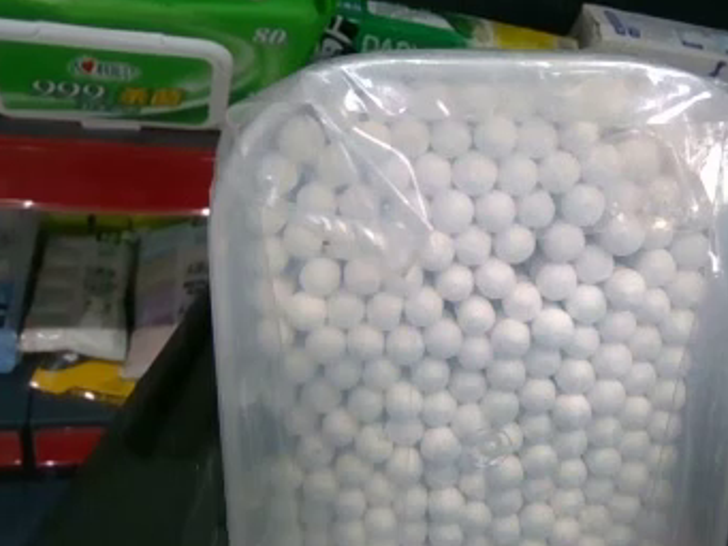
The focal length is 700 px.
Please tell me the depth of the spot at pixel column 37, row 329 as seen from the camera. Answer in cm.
70.0 centimetres.
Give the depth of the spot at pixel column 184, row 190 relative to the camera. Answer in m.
0.401 metres.
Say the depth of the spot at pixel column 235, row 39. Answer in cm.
32.9 centimetres.
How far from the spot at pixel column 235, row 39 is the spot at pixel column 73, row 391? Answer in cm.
50.0 centimetres.
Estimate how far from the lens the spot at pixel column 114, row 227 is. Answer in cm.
81.1 centimetres.
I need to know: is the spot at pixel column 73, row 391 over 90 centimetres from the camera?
No.
